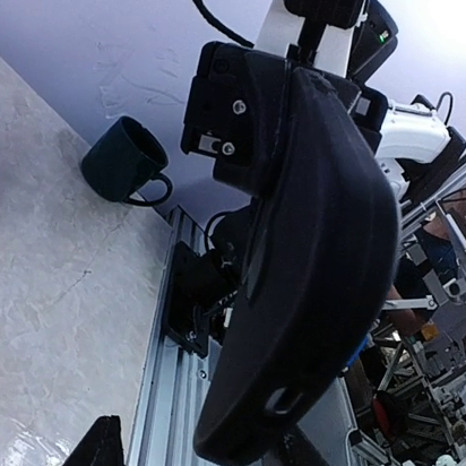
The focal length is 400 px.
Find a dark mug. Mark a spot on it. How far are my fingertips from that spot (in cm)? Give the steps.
Where the fingertips would meet: pixel (193, 431), depth ≈ 9.4 cm
Dark mug: pixel (121, 164), depth ≈ 49.1 cm
Ahead = object depth − fingertip depth = 49.1 − 9.4 = 39.7 cm
Right of the fingertips ≈ -8.4 cm
Down from the fingertips ≈ -13.7 cm
Total distance = √(ahead² + right² + down²) = √(39.7² + (-8.4)² + (-13.7)²) = 42.8 cm
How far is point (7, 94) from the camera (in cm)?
47.3
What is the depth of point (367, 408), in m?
2.792
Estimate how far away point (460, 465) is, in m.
0.672
